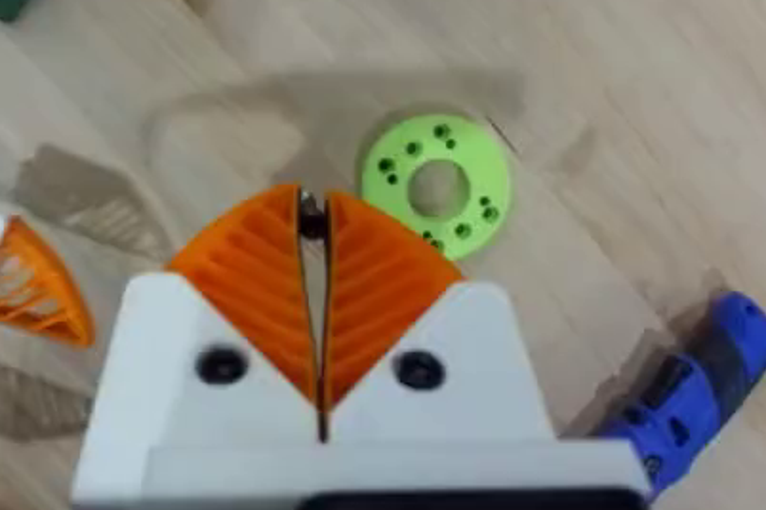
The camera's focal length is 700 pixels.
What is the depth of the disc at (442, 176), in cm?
42.2
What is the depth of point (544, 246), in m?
0.437
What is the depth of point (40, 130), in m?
0.417
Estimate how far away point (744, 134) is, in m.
0.433
